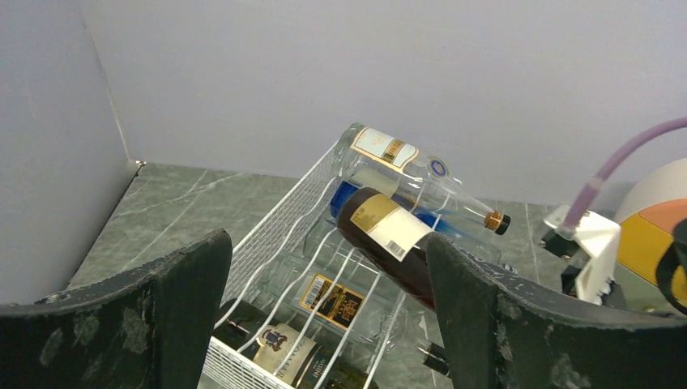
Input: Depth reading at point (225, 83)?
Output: roughly 57.3 centimetres
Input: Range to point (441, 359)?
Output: roughly 42.6 centimetres
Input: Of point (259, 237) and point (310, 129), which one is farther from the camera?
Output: point (310, 129)
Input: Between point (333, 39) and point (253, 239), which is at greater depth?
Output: point (333, 39)
